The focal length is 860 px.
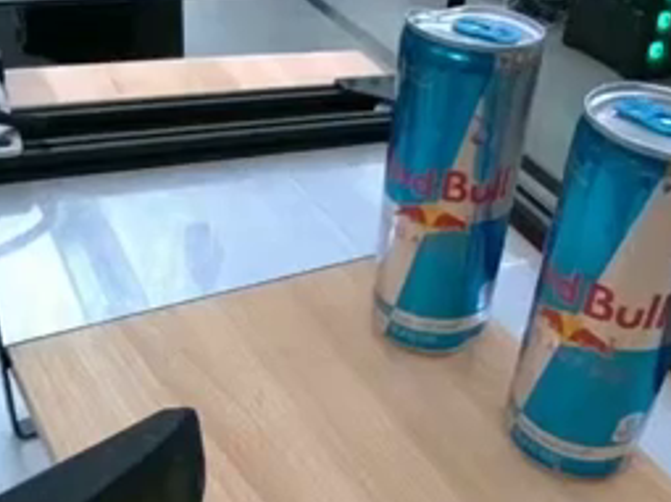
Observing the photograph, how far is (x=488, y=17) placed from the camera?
0.33 metres

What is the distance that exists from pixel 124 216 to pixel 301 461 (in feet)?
0.89

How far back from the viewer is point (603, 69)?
11.383 ft

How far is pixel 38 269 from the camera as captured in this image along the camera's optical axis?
1.576ft

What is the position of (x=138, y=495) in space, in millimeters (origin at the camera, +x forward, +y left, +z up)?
(89, 20, -26)

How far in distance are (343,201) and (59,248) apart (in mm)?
181

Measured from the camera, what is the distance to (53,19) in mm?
2779

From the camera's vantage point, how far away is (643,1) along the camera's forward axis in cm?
330.8

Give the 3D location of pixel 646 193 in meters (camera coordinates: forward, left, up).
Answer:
(0.243, -0.092, 0.017)

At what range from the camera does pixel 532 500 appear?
29.9cm

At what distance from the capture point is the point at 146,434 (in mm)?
97

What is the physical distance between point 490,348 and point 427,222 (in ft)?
0.25

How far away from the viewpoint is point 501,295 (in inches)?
19.28

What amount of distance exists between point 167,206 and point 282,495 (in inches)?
11.59

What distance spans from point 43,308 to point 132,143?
17.4 cm

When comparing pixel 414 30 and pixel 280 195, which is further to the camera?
pixel 280 195

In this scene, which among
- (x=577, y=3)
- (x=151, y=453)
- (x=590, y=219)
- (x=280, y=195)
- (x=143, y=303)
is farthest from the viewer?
(x=577, y=3)

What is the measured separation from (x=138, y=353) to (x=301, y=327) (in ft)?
0.23

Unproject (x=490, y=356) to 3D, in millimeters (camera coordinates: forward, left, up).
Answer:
(369, -70, -47)

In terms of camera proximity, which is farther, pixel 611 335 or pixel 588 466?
pixel 588 466

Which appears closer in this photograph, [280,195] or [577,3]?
[280,195]

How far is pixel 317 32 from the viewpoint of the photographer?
3360 mm

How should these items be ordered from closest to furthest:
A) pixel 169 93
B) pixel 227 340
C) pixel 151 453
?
pixel 151 453
pixel 227 340
pixel 169 93
